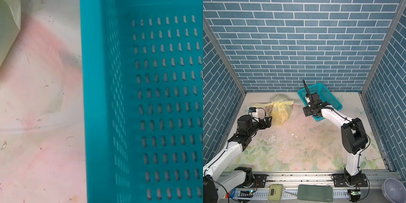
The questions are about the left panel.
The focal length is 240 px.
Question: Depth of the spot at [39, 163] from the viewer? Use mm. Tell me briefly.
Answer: Estimated at 218 mm.

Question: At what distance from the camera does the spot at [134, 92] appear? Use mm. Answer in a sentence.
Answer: I'd estimate 239 mm.

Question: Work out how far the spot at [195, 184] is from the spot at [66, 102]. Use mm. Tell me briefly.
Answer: Around 140 mm, point to point.

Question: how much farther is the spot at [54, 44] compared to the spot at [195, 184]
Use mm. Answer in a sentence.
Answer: That's about 51 mm.

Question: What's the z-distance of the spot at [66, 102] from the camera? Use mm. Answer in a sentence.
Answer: It's roughly 239 mm from the lens.

